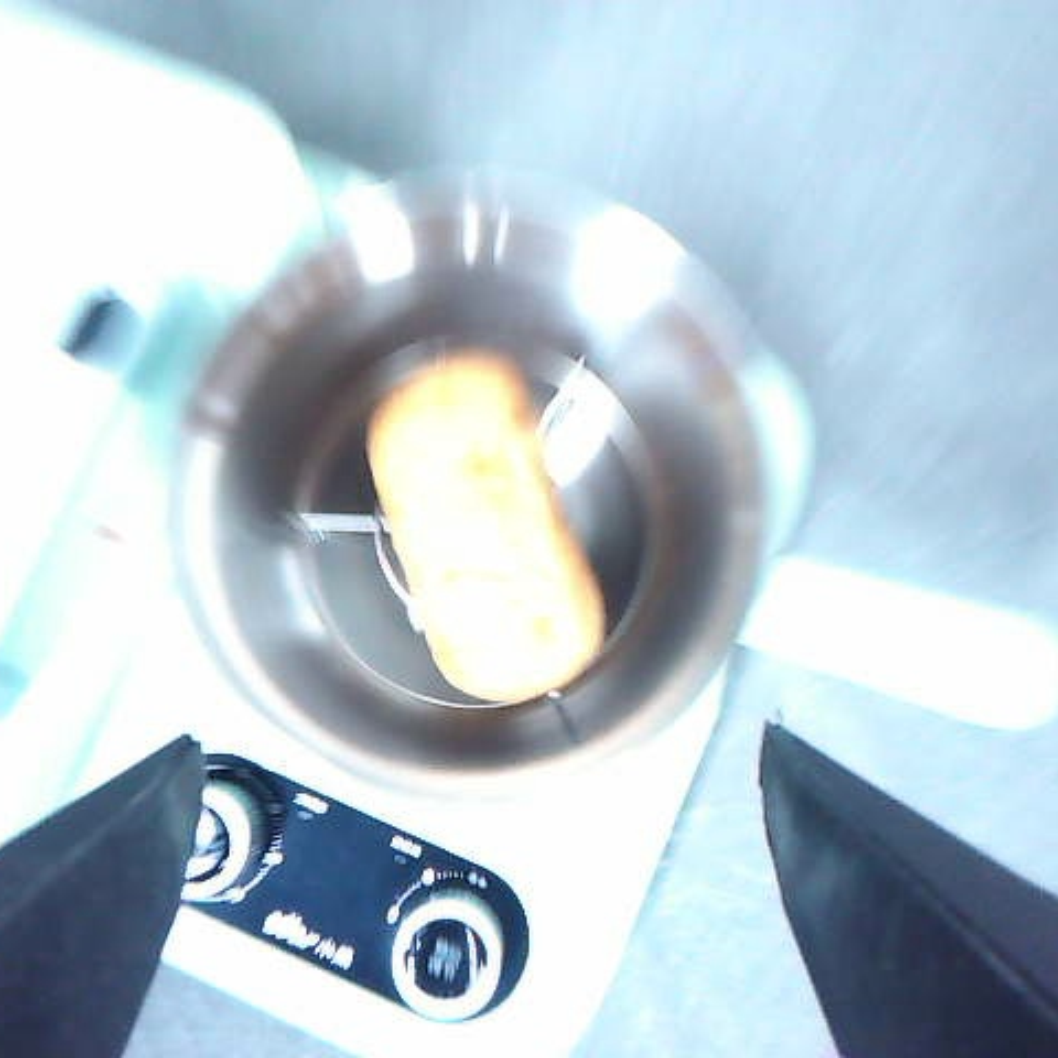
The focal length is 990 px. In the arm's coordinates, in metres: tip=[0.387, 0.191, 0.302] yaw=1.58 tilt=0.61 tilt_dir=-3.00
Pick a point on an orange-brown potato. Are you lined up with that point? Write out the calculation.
Orange-brown potato: pixel (483, 525)
Where the gripper would land, going straight down: (526, 761)
Error right in the picture ~ -0.010 m
Error up in the picture ~ 0.058 m
Picture right, in the arm's axes = (cos(yaw), sin(yaw)) = (cos(1.58), sin(1.58)) = (-0.009, 1.000)
Picture up, in the arm's axes = (-sin(yaw), cos(yaw)) = (-1.000, -0.009)
Move = error right * picture right + error up * picture up = -0.010 * (-0.009, 1.000) + 0.058 * (-1.000, -0.009) = (-0.058, -0.011) m
Goal = tip + move = (0.387, 0.191) + (-0.058, -0.011) = (0.329, 0.180) m
Distance to move = sqrt((-0.058)**2 + (-0.011)**2) = 0.059 m
Lined up (within 0.02 m)? 0.059 >= 0.02, so no
